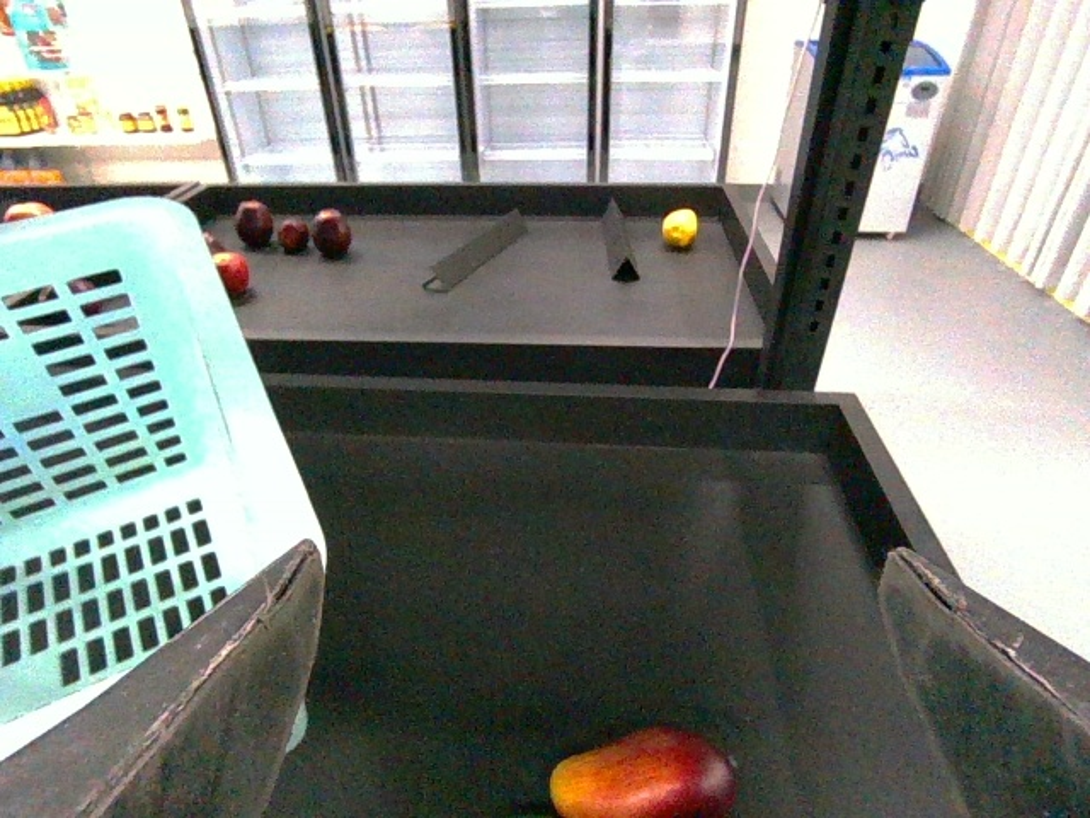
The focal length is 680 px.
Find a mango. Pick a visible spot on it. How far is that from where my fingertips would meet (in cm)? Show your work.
Where the fingertips would meet: at (598, 569), depth ≈ 10.0 cm
Mango: at (644, 776), depth ≈ 43.6 cm
Ahead = object depth − fingertip depth = 43.6 − 10.0 = 33.6 cm
Right of the fingertips ≈ 5.6 cm
Down from the fingertips ≈ 21.0 cm
Straight-line distance = √(ahead² + right² + down²) = √(33.6² + 5.6² + 21.0²) = 40.0 cm
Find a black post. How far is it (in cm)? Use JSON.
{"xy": [835, 188], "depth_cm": 65.1}
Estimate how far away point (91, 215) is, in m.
0.338
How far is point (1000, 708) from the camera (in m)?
0.077
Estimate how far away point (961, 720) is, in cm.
8.3
